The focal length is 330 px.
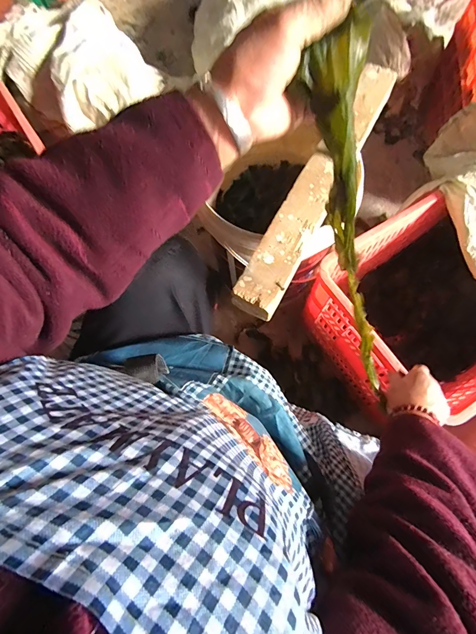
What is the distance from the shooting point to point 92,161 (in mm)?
245

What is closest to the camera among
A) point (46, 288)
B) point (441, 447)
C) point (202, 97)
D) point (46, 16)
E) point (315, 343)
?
point (202, 97)

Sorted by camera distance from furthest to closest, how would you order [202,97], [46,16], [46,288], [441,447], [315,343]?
[46,16] → [315,343] → [441,447] → [46,288] → [202,97]

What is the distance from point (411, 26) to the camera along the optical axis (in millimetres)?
1067

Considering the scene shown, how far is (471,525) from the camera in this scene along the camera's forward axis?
0.287 meters

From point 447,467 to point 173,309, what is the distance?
13.77 inches

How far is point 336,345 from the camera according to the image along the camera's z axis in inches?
29.72

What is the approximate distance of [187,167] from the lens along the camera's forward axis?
0.822 ft

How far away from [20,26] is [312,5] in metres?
1.086

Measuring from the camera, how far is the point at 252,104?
0.238 meters

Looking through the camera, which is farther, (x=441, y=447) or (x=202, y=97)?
(x=441, y=447)

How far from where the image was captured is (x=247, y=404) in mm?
380

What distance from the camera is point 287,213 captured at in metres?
0.516

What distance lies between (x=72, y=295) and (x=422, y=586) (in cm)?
31.8

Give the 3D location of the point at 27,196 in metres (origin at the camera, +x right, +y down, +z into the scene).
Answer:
(-0.151, -0.087, 0.240)

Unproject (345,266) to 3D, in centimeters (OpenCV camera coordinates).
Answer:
(12.0, -5.6, 37.1)

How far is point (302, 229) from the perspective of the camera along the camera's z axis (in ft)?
1.644

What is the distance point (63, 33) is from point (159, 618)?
1.244 meters

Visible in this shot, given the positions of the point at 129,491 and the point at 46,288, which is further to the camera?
the point at 46,288

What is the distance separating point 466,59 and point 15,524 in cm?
130.0

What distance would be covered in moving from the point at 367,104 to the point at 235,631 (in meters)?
0.711

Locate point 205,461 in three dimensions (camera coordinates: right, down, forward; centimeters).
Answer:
(-1.5, 6.6, 15.3)

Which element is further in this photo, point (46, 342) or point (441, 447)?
point (441, 447)
